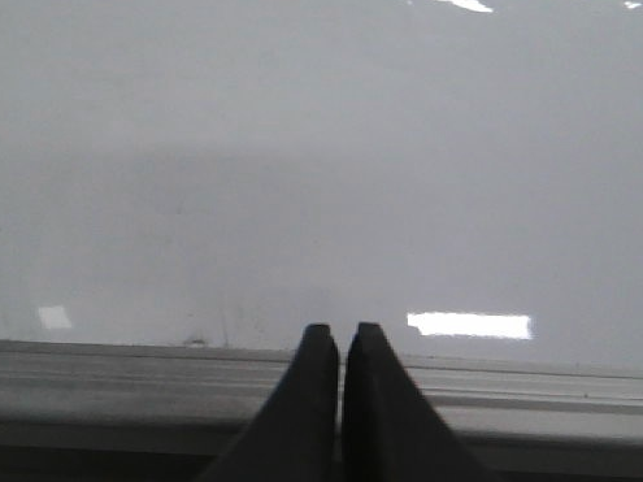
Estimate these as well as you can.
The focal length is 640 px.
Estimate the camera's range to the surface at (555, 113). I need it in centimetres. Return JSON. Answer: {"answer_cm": 17.3}
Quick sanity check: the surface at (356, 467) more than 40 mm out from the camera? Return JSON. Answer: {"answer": true}
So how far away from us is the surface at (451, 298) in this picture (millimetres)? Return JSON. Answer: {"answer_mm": 167}
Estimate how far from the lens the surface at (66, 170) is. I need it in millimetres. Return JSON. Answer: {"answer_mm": 175}
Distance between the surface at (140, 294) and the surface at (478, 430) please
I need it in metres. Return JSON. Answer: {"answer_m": 0.093}
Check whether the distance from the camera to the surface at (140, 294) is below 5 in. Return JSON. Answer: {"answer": false}
